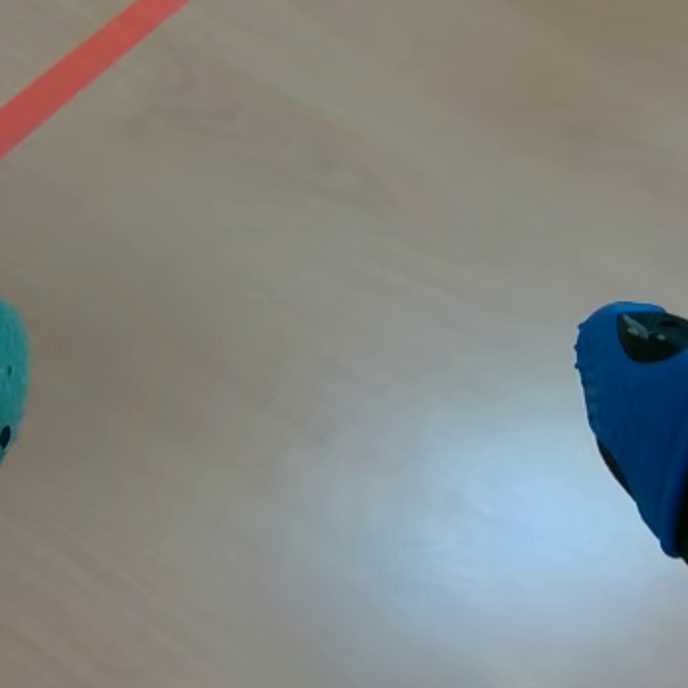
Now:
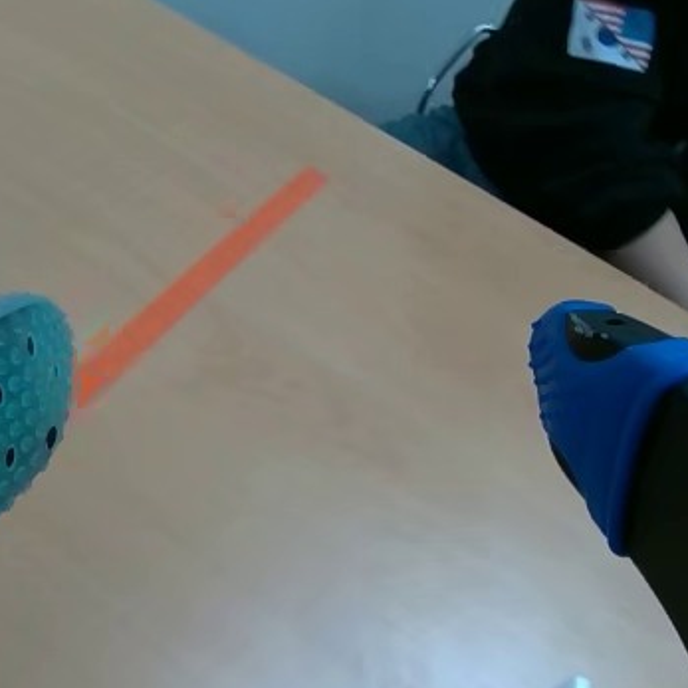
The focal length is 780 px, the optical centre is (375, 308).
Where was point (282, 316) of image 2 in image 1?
[254, 47]
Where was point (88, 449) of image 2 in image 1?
[2, 202]
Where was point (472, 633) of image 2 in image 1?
[481, 404]
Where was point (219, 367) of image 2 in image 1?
[170, 107]
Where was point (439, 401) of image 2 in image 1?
[452, 139]
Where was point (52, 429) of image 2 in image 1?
on the gripper
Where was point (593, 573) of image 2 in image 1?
hidden
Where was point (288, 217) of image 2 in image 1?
out of view
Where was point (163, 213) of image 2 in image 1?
out of view
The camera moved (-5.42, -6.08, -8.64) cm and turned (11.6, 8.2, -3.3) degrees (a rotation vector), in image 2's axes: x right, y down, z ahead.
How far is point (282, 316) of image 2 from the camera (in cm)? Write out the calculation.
Match in image 1: (254, 47)
Lens distortion: small
With the camera's turn undone = (254, 47) rotated by (-11.6, -8.2, 3.3) degrees = (155, 199)
Shift in x = 155 - 282 = -127 px
Pixels from centre = 155 - 375 = -220 px
Depth = (focal length * move right - pixels from centre * move ahead) / shift = (780 * (-5.42) - (-220) * (-8.64)) / (-127) = (-4227.6 - 1900.8) / (-127) = -6128.4 / (-127) = 48.3 cm
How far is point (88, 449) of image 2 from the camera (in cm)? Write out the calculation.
Match in image 1: (2, 202)
Lens distortion: small
With the camera's turn undone = (2, 202) rotated by (-11.6, -8.2, 3.3) degrees = (-139, 332)
Shift in x = -139 - 88 = -227 px
Pixels from centre = -139 - 375 = -514 px
Depth = (focal length * move right - pixels from centre * move ahead) / shift = (780 * (-5.42) - (-514) * (-8.64)) / (-227) = (-4227.6 - 4440.96) / (-227) = -8668.56 / (-227) = 38.2 cm
